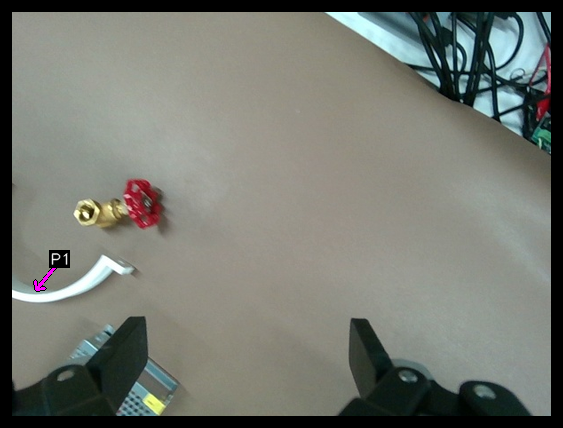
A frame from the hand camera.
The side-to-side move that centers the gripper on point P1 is 238 mm to the left.
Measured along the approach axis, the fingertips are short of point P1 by 194 mm.
